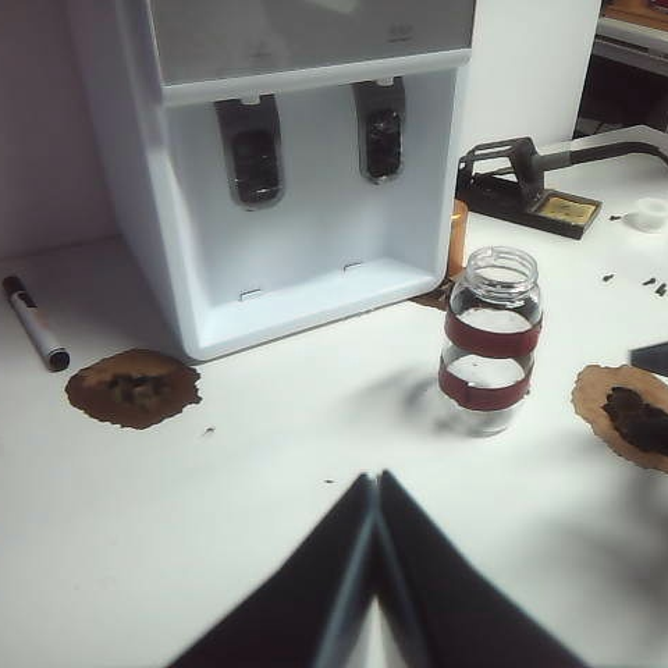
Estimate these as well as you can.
How long would a straight line from the dispenser at pixel column 279, row 135 to the bottle at pixel column 494, row 312 be?
(A) 20.6 cm
(B) 8.0 cm
(C) 12.9 cm
Answer: (A)
Which is further into the scene, the marker at pixel column 56, row 358 or the bottle?
(A) the marker
(B) the bottle
Answer: (A)
Along whichever side is longest, how long is the bottle?
(A) 13.5 cm
(B) 9.6 cm
(C) 6.8 cm
(D) 4.8 cm
Answer: (A)
I'd like to know the width of the bottle.
(A) 2.0 cm
(B) 6.0 cm
(C) 3.5 cm
(D) 10.1 cm
Answer: (B)
